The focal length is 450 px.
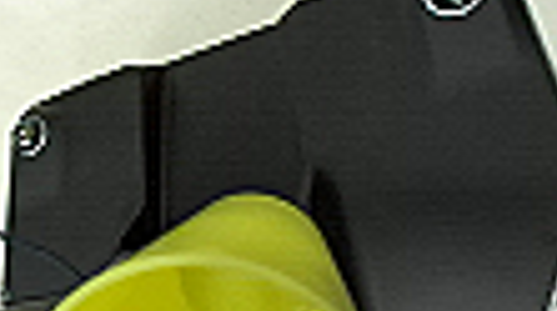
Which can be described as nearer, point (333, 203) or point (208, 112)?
point (333, 203)

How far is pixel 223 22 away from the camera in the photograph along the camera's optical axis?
0.86m

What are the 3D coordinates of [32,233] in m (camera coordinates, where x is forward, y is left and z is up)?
(0.574, 0.312, -0.099)

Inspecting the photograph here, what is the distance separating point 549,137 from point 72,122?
540 millimetres

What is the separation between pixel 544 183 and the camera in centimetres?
36.7

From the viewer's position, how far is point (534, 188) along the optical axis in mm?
368

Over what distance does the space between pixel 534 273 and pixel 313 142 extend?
21.1cm

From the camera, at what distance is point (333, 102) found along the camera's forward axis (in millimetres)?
449

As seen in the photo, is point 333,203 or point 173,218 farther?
point 173,218

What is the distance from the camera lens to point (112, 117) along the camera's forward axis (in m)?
0.57

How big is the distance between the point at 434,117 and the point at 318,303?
1.092 feet

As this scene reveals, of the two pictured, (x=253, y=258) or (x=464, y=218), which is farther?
(x=464, y=218)

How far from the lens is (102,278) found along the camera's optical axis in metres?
0.12

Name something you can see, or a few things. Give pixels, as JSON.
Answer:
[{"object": "smooth yellow-green bowl", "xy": [213, 303]}]

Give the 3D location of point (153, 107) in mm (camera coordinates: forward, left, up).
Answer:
(571, 159, 61)

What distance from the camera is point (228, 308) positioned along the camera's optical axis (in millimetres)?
165

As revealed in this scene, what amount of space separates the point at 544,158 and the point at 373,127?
0.14 meters

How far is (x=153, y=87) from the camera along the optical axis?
1.903 feet
